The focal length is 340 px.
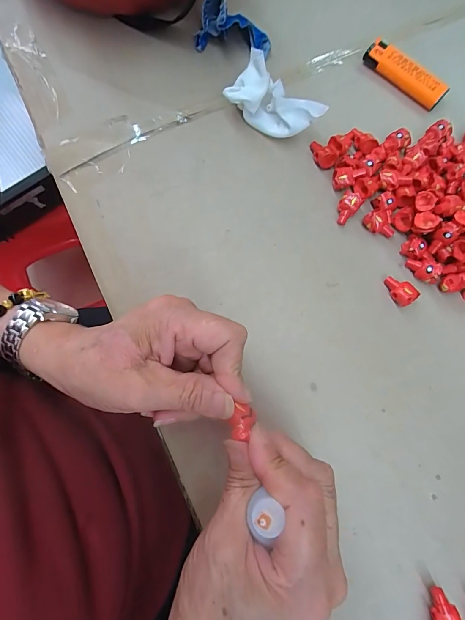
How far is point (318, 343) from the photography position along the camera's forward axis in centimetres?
25.9

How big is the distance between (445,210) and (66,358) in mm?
288

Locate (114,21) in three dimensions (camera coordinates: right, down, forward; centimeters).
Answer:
(-11.6, -28.4, 33.3)

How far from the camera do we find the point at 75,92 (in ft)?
1.02

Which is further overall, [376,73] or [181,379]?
[376,73]

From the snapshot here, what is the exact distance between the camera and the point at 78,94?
12.31 inches

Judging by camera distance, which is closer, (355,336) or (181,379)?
(181,379)

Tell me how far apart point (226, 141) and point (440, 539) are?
0.34m

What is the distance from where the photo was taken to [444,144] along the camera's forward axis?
28.7cm

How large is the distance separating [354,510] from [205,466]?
107mm

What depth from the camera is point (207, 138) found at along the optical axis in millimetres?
300

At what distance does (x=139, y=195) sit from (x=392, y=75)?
25.5 cm

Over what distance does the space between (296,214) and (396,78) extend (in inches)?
6.52

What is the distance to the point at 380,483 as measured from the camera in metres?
0.23

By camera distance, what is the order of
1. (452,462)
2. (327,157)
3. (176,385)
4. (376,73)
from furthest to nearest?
(376,73) > (327,157) > (452,462) > (176,385)

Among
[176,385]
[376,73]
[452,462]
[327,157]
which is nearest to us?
[176,385]

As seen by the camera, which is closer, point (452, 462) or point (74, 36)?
point (452, 462)

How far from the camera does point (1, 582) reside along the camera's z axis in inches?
6.09

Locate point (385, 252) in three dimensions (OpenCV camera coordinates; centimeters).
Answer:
(12.6, -4.7, 27.7)

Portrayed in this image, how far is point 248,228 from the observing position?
280mm

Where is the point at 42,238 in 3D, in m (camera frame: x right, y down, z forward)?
(-0.338, -0.128, 0.601)

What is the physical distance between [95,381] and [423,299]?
0.25 metres

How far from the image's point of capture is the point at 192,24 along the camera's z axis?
32.2 centimetres
